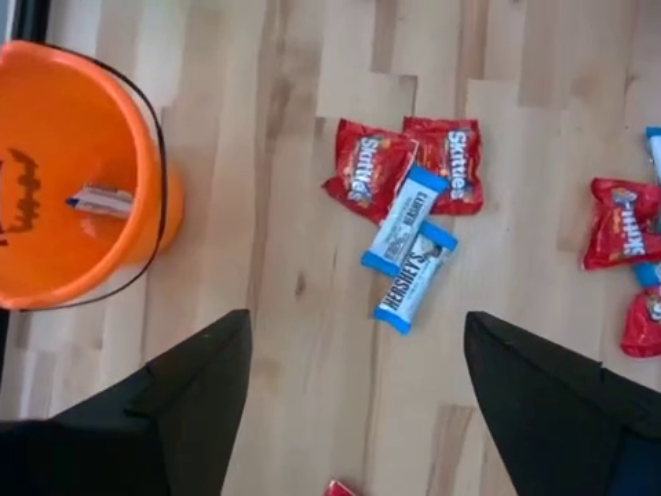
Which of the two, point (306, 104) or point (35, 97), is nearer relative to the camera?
point (35, 97)

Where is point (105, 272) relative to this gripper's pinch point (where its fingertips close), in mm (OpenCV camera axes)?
(-148, -5, 165)

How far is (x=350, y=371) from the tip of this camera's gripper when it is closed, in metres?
0.297

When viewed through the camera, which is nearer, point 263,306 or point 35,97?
point 35,97

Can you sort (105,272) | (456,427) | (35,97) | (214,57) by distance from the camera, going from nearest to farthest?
(105,272), (35,97), (456,427), (214,57)

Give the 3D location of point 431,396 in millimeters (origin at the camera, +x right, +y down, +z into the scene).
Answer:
(88, 128, 387)

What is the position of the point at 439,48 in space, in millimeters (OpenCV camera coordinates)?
(98, -177, 401)

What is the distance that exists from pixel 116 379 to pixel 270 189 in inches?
8.96

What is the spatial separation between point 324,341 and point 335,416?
2.65 inches

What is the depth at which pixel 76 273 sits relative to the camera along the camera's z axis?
352mm

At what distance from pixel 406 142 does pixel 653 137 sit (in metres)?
0.202

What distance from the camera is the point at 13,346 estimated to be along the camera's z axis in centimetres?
41.5

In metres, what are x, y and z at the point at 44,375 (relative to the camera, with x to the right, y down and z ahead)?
(-0.271, 0.121, 0.412)

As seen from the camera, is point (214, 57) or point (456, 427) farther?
point (214, 57)

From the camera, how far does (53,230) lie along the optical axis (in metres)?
0.377

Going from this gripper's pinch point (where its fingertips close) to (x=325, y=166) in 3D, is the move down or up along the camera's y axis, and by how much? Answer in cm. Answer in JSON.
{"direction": "up", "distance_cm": 9.4}

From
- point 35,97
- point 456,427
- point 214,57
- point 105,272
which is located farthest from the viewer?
point 214,57

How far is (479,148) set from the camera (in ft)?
1.271

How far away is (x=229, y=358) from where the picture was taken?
3.36 inches

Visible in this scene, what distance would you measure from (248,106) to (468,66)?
0.201m

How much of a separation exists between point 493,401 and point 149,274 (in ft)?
1.231

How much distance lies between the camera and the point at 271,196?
405 millimetres

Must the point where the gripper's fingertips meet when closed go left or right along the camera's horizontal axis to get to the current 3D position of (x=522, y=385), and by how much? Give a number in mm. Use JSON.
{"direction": "right", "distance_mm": 28}

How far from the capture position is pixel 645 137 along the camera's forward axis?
1.263 ft

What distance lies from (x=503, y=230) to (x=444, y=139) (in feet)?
0.308

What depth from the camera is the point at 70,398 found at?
1.342 ft

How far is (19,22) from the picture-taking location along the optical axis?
415mm
